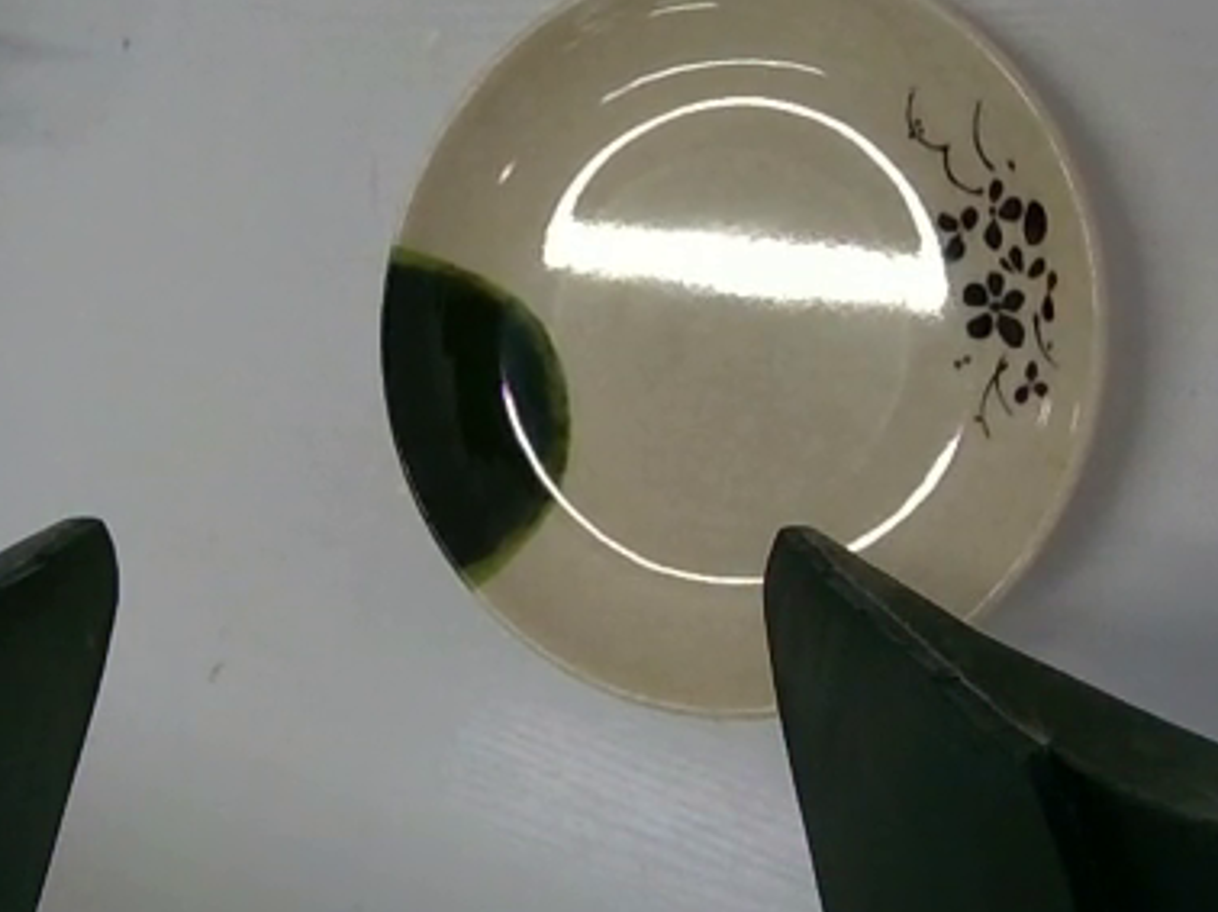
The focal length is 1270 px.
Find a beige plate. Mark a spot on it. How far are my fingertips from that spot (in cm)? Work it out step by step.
Where the fingertips would meet: pixel (433, 553), depth ≈ 14.9 cm
Beige plate: pixel (745, 269), depth ≈ 26.1 cm
Forward = object depth - fingertip depth = 26.1 - 14.9 = 11.2 cm
Right of the fingertips ≈ 6.0 cm
Down from the fingertips ≈ -4.4 cm
Straight-line distance = sqrt(forward^2 + right^2 + down^2) = sqrt(11.2^2 + 6.0^2 + (-4.4)^2) = 13.4 cm
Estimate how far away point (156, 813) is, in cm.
35.8
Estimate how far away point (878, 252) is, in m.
0.246
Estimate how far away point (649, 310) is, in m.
0.272
